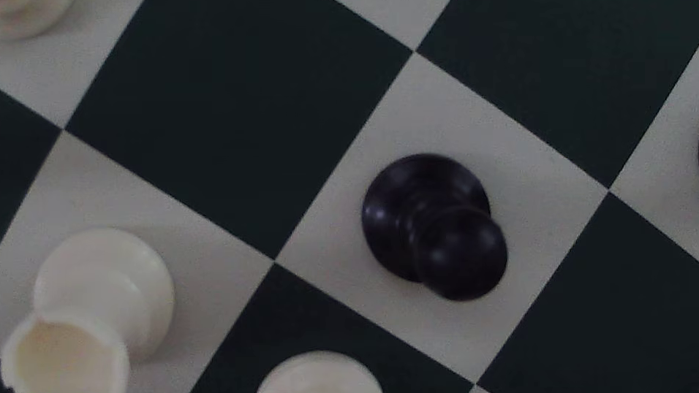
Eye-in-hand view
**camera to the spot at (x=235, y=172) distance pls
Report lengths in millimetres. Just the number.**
129

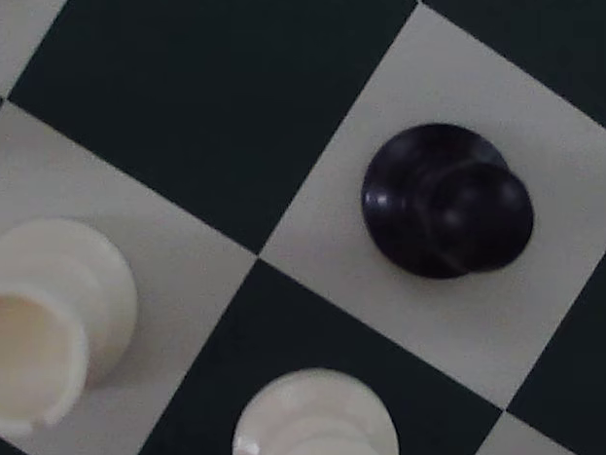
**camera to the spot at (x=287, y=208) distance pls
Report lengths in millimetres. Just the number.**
147

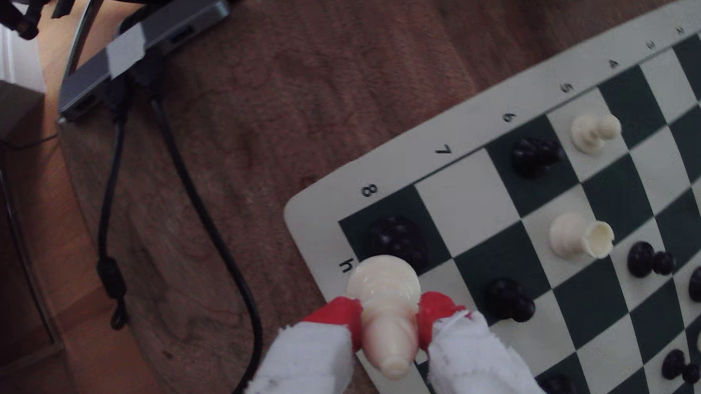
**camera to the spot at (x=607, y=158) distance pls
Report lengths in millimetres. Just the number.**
210

